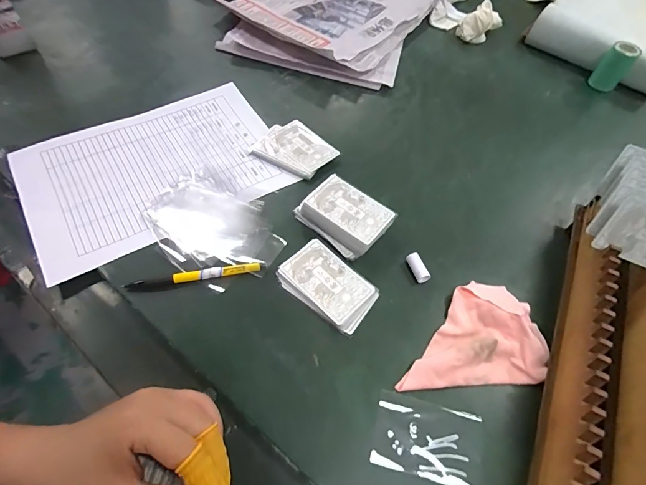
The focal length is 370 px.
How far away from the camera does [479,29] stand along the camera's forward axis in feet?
2.107

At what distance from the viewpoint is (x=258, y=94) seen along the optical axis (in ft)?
1.753

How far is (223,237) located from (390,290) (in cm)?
18.6

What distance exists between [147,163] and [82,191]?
77 millimetres

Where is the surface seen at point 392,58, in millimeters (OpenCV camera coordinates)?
(113, -299, 603)

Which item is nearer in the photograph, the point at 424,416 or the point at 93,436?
the point at 93,436

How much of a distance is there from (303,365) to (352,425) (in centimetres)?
6.5

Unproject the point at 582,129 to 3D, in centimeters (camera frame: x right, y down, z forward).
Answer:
(38.5, -16.7, 54.9)

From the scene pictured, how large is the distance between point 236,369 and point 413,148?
0.361 m

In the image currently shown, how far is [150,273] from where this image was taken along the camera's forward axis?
14.28 inches

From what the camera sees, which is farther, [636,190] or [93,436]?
[636,190]

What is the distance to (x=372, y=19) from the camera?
66.3 centimetres

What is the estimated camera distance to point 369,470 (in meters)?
0.294

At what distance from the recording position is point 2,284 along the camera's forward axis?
3.572 feet

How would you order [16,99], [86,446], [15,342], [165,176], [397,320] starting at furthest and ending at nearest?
[15,342], [16,99], [165,176], [397,320], [86,446]

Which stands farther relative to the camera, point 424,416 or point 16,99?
point 16,99

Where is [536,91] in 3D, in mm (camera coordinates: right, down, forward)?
(342, -241, 592)

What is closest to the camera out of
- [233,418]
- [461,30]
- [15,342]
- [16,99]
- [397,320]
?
[233,418]

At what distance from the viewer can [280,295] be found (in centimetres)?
36.4

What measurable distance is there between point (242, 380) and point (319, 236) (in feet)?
0.542

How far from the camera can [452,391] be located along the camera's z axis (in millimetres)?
327

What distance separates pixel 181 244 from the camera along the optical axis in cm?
38.6

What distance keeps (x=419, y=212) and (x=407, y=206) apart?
1.7cm
